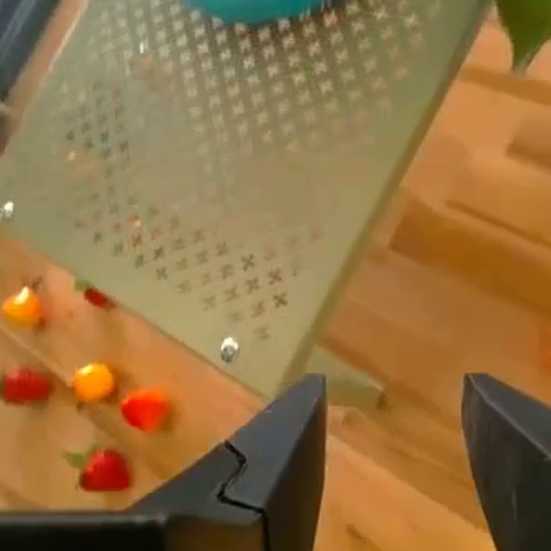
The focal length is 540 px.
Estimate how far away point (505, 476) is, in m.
0.083
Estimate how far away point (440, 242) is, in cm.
36.7
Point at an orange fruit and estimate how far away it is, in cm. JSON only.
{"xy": [95, 380], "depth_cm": 42.1}
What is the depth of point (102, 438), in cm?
43.1
